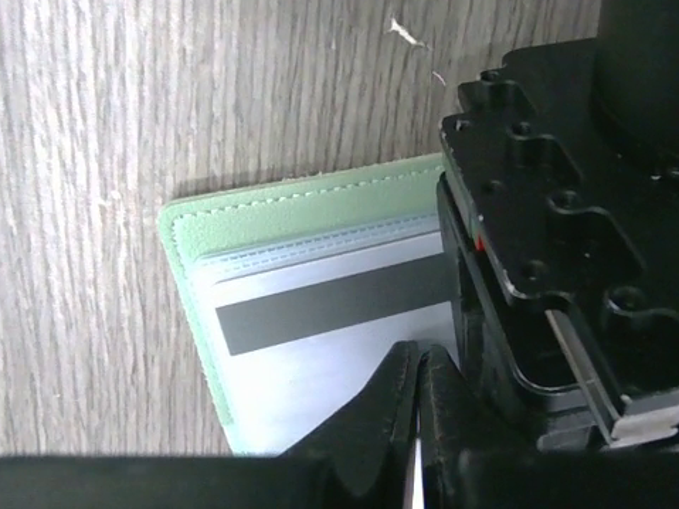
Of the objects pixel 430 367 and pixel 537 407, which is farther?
pixel 430 367

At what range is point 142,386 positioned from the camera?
6.38 inches

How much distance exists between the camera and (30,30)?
0.130 metres

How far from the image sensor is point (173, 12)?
0.129 meters

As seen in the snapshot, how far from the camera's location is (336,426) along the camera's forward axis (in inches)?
3.64

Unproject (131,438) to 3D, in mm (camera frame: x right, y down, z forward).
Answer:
(-54, 49, 168)

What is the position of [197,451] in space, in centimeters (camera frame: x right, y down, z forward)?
(-3.8, 5.4, 17.1)

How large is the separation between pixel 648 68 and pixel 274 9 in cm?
7.9

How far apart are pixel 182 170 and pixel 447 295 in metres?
0.066

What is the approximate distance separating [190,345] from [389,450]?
0.088m

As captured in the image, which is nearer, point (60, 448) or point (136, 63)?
point (136, 63)

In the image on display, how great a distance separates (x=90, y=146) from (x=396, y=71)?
2.63 inches

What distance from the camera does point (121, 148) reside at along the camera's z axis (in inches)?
5.47

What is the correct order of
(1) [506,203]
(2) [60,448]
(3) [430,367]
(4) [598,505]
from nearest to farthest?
(4) [598,505]
(1) [506,203]
(3) [430,367]
(2) [60,448]

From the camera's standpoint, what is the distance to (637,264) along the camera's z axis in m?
0.074

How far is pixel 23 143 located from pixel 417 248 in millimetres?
86

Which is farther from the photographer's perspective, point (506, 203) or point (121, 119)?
point (121, 119)

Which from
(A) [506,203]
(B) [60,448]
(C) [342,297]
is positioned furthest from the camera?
(B) [60,448]

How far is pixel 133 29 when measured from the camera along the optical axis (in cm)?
13.0

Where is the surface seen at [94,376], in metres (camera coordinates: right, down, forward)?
(-0.060, 0.030, 0.160)

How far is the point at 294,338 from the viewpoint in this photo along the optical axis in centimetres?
14.7

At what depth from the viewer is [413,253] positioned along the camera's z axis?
0.143m

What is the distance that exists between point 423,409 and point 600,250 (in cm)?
4.4
